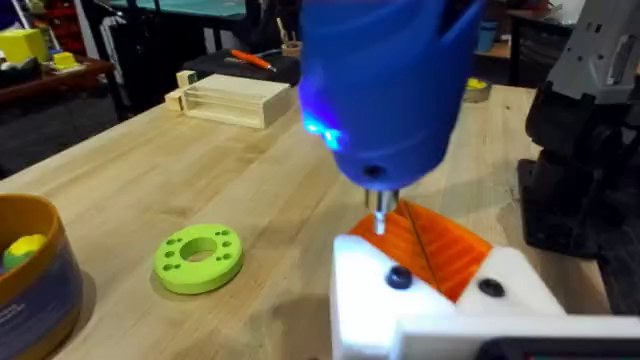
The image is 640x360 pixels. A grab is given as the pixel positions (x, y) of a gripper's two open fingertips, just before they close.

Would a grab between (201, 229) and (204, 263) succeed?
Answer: Yes

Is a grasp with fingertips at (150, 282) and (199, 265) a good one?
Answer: Yes

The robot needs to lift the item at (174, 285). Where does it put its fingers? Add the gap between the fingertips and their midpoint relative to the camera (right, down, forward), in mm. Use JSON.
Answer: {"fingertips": [[195, 258], [240, 294]], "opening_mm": 73, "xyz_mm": [-102, 93, 368]}

